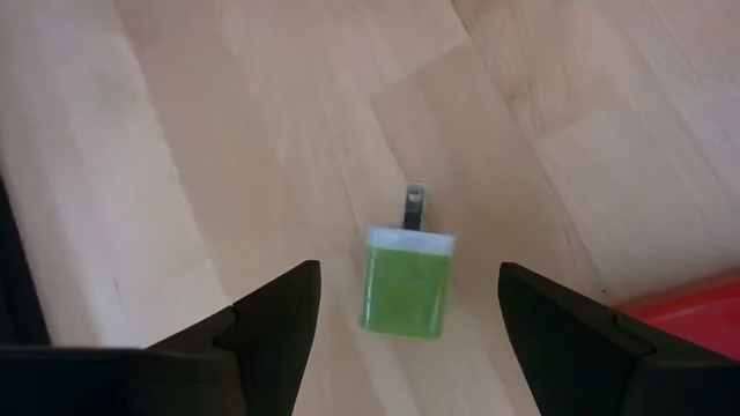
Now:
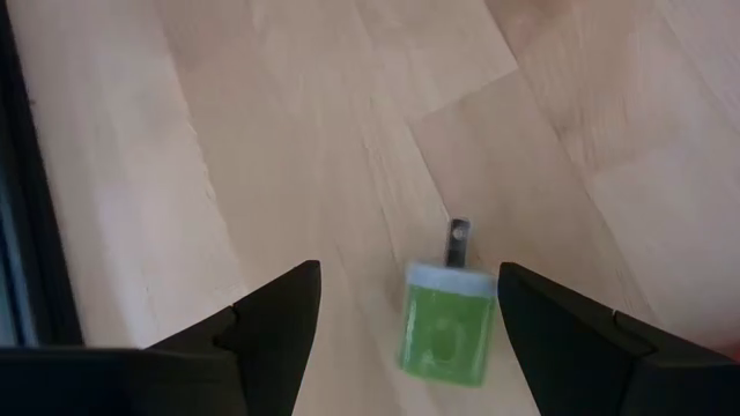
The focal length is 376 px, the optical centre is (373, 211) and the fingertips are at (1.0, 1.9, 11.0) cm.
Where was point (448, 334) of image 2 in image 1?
[407, 292]
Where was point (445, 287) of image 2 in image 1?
[404, 247]
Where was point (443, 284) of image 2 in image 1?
[402, 245]
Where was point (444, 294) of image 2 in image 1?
[404, 254]
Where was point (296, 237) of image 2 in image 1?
[261, 215]
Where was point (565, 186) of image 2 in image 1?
[515, 150]
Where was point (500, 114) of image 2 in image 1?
[453, 84]
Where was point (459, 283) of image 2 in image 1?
[417, 243]
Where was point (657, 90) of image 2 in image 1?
[598, 59]
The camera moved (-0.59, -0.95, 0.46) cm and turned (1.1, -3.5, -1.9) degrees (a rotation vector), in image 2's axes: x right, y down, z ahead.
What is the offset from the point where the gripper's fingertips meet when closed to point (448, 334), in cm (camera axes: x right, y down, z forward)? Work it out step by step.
Same point in image 1: (407, 292)
Lens distortion: small
With the camera's turn undone = (407, 292) rotated by (-1.1, 3.5, 1.9) degrees = (428, 302)
Disparity in y = 302 - 334 = -32 px
Pixels from centre = 302 - 211 = 91 px
Depth = (focal length * move down - pixels from centre * move ahead) / disparity = (376 * (-0.95) - 91 * 0.46) / (-32) = (-357.2 - 41.86) / (-32) = -399.06 / (-32) = 12.5 cm
Right of the camera = (x - centre x) * depth / focal length = (448 - 373) * 12.5 / 376 = 2.5 cm
Down from the camera = (y - centre y) * depth / focal length = (334 - 211) * 12.5 / 376 = 4.1 cm
From the fingertips = (right, down, depth) - fingertips = (2.5, 4.1, 12.5) - (1.0, 1.9, 11.0) = (1.5, 2.2, 1.5) cm
Is that point where the fingertips would close? no
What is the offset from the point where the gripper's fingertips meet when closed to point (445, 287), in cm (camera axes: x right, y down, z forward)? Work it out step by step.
Same point in image 1: (404, 247)
Lens distortion: small
With the camera's turn undone = (404, 247) rotated by (-1.1, 3.5, 1.9) degrees = (426, 256)
Disparity in y = 256 - 287 = -31 px
Pixels from centre = 256 - 211 = 45 px
Depth = (focal length * move down - pixels from centre * move ahead) / disparity = (376 * (-0.95) - 45 * 0.46) / (-31) = (-357.2 - 20.7) / (-31) = -377.9 / (-31) = 12.2 cm
Right of the camera = (x - centre x) * depth / focal length = (445 - 373) * 12.2 / 376 = 2.3 cm
Down from the camera = (y - centre y) * depth / focal length = (287 - 211) * 12.2 / 376 = 2.5 cm
From the fingertips = (right, down, depth) - fingertips = (2.3, 2.5, 12.2) - (1.0, 1.9, 11.0) = (1.3, 0.6, 1.2) cm
Is that point where the fingertips would close? maybe
